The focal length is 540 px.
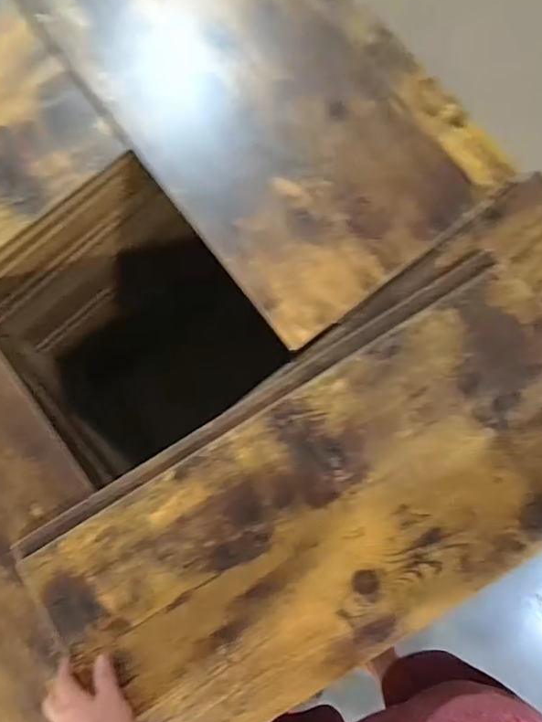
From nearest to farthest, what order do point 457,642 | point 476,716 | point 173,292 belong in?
point 476,716
point 173,292
point 457,642

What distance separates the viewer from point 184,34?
687 millimetres

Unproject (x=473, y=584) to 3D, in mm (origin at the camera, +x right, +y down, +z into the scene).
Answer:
(201, 225, 503)

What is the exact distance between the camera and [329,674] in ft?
1.577

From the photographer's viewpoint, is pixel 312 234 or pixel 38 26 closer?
pixel 312 234

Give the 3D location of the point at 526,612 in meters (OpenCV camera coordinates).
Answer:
(0.644, 0.643, 1.270)

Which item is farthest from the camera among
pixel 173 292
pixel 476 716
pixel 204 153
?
pixel 173 292

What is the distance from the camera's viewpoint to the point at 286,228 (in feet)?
2.012

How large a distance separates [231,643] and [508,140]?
1.450 meters

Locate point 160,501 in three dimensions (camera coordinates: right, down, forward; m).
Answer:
(-0.115, 0.149, 0.534)

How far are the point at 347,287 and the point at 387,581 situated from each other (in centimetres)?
31.1

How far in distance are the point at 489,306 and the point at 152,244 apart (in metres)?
0.565

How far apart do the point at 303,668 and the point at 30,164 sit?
2.137 feet

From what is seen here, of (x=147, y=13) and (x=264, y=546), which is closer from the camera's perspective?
(x=264, y=546)

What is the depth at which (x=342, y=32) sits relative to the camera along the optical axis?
0.691 meters

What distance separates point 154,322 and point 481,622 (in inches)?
43.46

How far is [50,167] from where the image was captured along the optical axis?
0.680 metres

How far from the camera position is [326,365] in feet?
1.860

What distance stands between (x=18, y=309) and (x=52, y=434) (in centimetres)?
24.9

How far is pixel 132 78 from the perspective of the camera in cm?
67.3

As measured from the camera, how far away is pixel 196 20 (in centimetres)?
69.0

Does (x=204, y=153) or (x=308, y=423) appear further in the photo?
(x=204, y=153)

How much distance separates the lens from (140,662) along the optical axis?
0.498m
